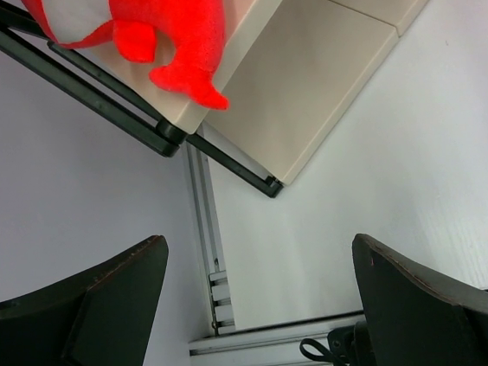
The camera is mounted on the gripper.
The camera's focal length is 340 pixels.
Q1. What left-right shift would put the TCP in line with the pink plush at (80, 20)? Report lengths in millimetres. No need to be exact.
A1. 132 millimeters to the left, more or less.

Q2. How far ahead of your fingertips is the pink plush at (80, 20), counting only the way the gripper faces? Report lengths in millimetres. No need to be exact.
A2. Approximately 176 millimeters.

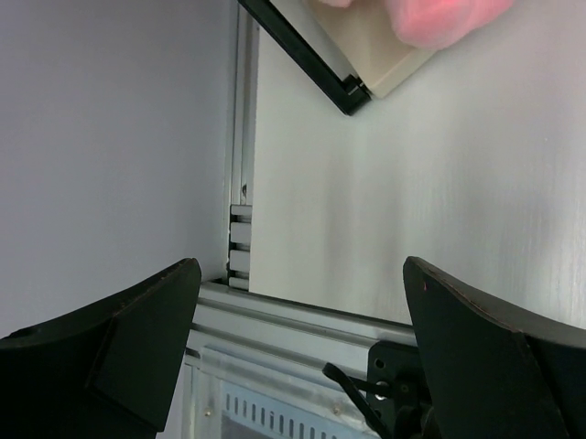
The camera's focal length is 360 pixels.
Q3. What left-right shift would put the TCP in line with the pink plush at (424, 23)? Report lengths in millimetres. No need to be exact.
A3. 68 millimeters to the right, more or less.

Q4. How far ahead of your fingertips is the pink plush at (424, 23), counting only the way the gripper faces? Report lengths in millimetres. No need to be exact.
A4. Approximately 130 millimeters.

